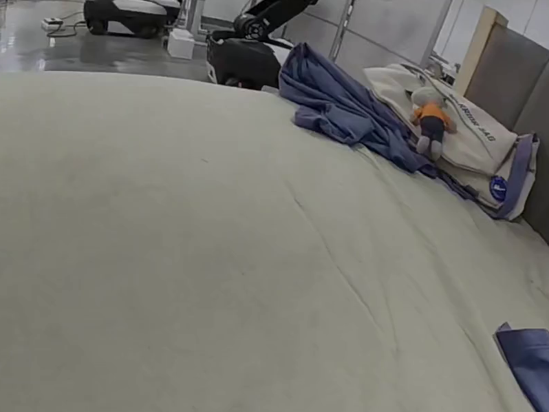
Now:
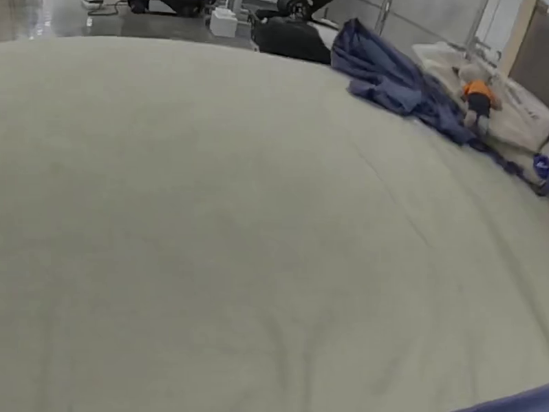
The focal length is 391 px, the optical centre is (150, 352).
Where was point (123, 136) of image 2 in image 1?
[40, 195]
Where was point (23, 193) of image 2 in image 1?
out of view
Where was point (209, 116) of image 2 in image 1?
[136, 165]
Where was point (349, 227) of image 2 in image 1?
[275, 289]
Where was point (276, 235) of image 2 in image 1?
[190, 310]
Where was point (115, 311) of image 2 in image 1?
out of view
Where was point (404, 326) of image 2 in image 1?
[327, 405]
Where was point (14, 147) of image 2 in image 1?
out of view
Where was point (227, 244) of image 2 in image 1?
[133, 325]
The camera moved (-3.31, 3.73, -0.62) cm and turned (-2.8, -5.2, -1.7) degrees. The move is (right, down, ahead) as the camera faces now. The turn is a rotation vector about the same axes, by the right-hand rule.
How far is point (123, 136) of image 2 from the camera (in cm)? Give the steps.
Same point in image 1: (40, 195)
Lens distortion: too large to triangulate
Depth by eye ≈ 27.9 cm
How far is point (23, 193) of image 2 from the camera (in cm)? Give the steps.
Same point in image 1: out of view, so can't triangulate
Depth by eye ≈ 22.9 cm
